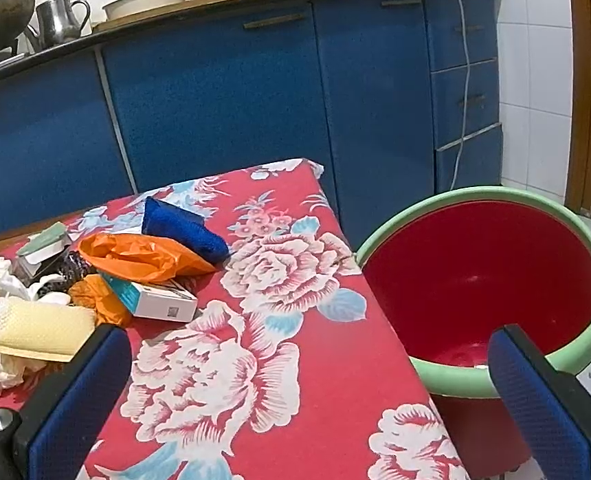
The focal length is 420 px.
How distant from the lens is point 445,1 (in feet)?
3.345

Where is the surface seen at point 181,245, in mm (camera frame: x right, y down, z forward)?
(-94, 6, 340)

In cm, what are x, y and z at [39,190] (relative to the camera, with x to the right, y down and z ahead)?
(-47.0, -8.2, 66.9)

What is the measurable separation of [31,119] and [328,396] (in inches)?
26.93

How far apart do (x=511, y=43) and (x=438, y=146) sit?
483 mm

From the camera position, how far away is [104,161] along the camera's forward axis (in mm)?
721

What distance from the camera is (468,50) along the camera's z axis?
3.752 ft

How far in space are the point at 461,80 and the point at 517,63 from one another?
0.867 feet

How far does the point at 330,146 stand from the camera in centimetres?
99.2

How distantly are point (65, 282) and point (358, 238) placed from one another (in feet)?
2.962

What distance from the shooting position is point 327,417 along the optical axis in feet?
0.715

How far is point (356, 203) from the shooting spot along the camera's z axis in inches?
43.50

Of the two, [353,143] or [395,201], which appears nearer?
[353,143]

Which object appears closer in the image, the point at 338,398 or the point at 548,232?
the point at 338,398

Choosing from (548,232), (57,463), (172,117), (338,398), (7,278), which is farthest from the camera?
(172,117)

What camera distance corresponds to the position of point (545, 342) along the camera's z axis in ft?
1.399

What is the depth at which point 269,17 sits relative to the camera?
2.574 feet

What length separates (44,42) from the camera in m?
0.881

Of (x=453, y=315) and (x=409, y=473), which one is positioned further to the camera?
(x=453, y=315)

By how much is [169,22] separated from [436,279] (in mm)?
635

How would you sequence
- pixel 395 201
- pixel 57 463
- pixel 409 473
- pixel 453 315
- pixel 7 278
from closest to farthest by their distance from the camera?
1. pixel 57 463
2. pixel 409 473
3. pixel 7 278
4. pixel 453 315
5. pixel 395 201

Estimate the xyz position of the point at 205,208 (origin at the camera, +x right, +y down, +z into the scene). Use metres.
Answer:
(-0.103, -0.035, 0.479)

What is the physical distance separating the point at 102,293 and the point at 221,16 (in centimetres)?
62.4
